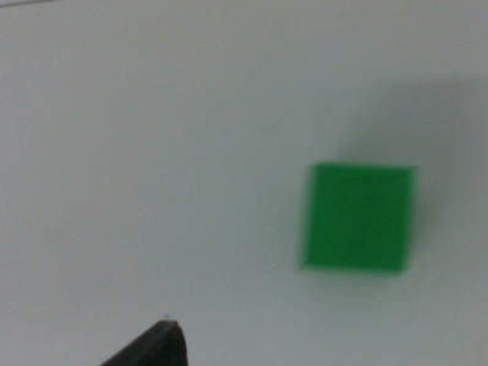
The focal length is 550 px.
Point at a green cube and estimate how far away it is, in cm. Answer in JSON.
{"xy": [362, 194], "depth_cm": 25.9}
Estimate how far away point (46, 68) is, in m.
0.313
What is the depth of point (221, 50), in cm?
31.3
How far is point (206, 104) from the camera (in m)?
0.311
